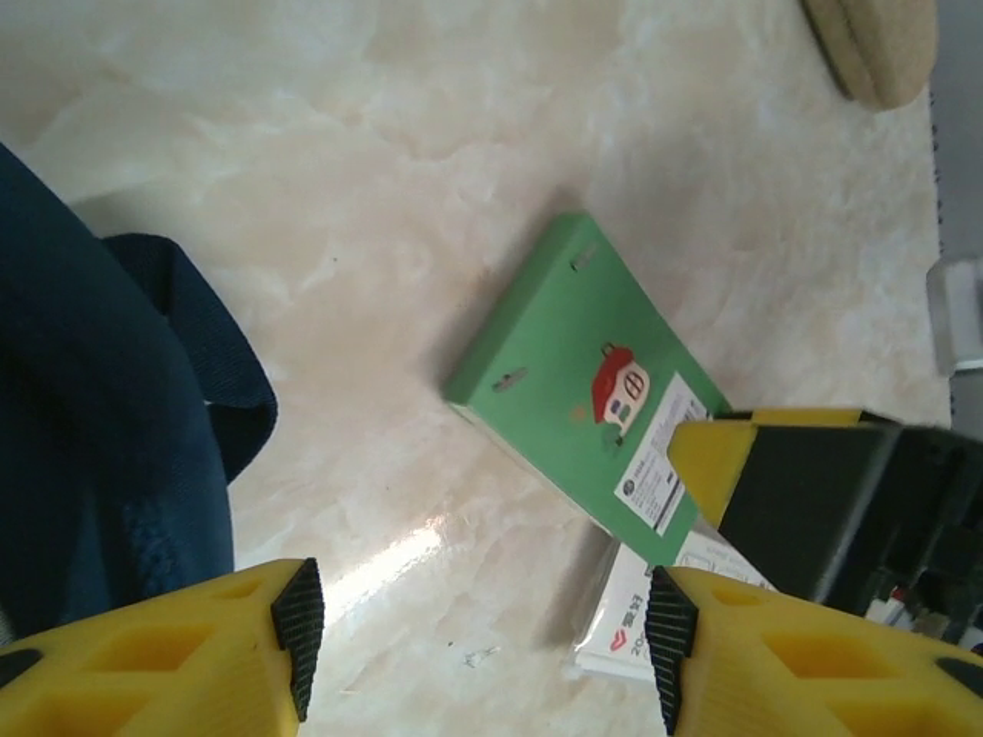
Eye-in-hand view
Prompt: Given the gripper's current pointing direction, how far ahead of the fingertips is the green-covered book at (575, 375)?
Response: 5.7 in

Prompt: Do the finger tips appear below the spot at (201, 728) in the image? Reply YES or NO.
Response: NO

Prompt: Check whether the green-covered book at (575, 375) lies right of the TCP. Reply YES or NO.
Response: YES

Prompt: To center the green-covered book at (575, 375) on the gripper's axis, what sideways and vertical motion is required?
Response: right 1.4 in, then down 1.3 in

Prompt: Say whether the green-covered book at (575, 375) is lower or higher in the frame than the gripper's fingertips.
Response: higher

